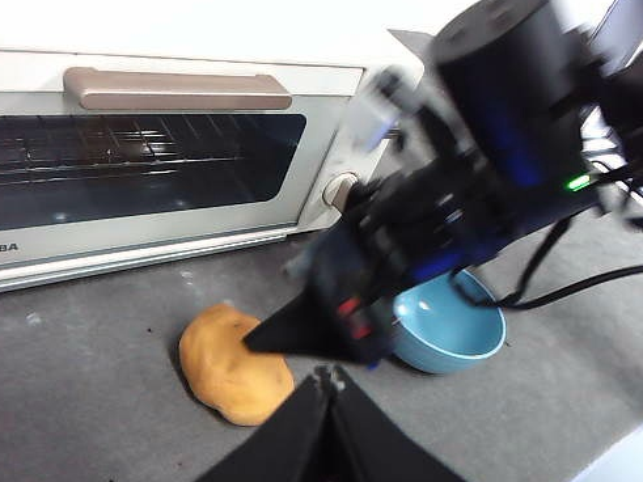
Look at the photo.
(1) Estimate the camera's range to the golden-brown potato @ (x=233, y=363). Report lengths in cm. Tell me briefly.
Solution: Approximately 39 centimetres.
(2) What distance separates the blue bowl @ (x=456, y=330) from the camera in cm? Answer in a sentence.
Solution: The depth is 54 centimetres.
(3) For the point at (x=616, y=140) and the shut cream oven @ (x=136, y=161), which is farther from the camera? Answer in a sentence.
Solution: I think the shut cream oven @ (x=136, y=161).
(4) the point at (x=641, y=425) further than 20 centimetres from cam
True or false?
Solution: True.
